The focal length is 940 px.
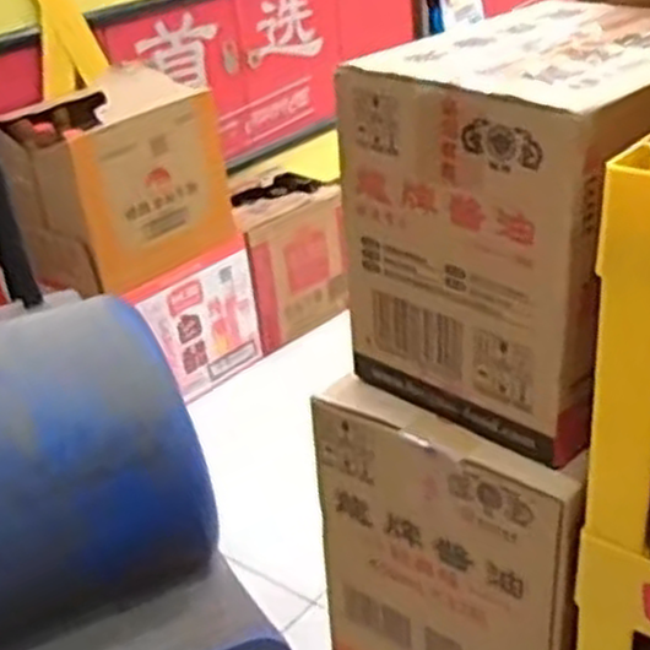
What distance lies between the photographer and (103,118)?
1375mm

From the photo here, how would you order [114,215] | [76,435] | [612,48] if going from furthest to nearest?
1. [114,215]
2. [76,435]
3. [612,48]

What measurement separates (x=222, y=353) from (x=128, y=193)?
374 mm

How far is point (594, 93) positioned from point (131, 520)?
2.301 feet

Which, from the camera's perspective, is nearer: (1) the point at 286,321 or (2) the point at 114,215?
(2) the point at 114,215

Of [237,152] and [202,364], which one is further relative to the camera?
[237,152]

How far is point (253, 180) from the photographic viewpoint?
1.900 metres

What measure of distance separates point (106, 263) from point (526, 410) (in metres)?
1.010

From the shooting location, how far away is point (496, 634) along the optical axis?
2.082 feet

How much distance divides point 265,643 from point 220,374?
2.377 ft

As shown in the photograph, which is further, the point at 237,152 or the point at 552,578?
the point at 237,152

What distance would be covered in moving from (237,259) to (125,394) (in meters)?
0.709

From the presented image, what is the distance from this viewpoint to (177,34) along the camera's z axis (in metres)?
1.720

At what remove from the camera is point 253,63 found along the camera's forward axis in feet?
6.154

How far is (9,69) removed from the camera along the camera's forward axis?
1.485 metres

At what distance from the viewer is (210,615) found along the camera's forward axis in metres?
1.069

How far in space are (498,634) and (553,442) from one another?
0.160 metres

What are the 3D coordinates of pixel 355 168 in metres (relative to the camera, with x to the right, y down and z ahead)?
(0.019, -0.098, 0.594)

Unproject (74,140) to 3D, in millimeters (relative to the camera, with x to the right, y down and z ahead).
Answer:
(-352, -259, 1365)

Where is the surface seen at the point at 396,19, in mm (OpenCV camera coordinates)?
(165, -697, 2173)

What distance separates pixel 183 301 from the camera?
1607 mm

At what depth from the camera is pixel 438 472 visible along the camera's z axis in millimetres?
610

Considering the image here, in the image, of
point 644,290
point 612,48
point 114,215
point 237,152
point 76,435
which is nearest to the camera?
point 644,290
